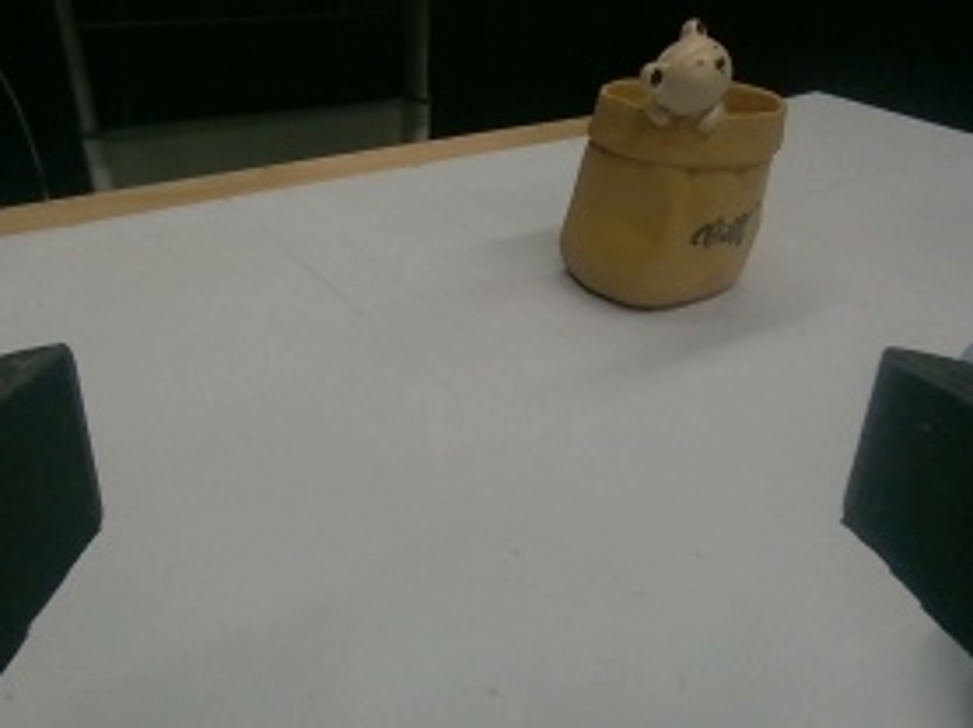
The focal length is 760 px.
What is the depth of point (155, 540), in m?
0.203
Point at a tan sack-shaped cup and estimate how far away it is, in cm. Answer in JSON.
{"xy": [666, 190], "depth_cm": 28.9}
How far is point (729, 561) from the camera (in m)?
0.203
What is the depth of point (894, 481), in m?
0.084
